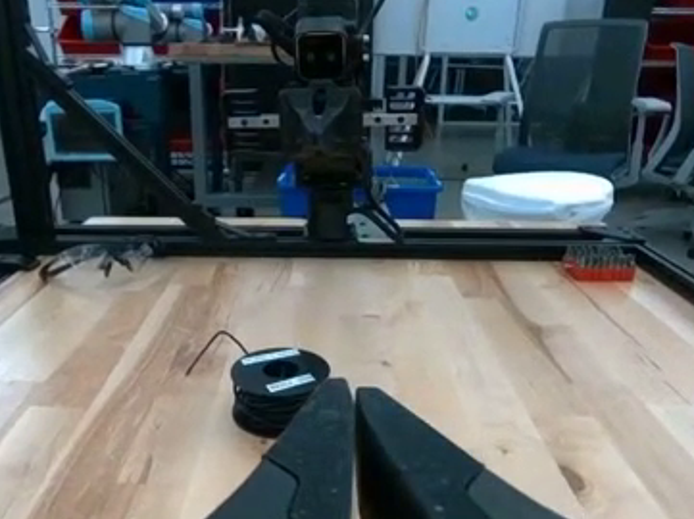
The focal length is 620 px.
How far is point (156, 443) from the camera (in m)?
0.402
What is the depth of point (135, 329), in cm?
56.6
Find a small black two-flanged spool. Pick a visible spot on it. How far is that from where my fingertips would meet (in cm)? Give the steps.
Where the fingertips would meet: pixel (355, 409), depth ≈ 10.9 cm
Small black two-flanged spool: pixel (281, 375), depth ≈ 42.9 cm
Forward = object depth - fingertip depth = 42.9 - 10.9 = 32.0 cm
Right of the fingertips ≈ -2.0 cm
Down from the fingertips ≈ 3.2 cm
Distance = √(forward² + right² + down²) = √(32.0² + (-2.0)² + 3.2²) = 32.2 cm
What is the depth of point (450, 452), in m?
0.078
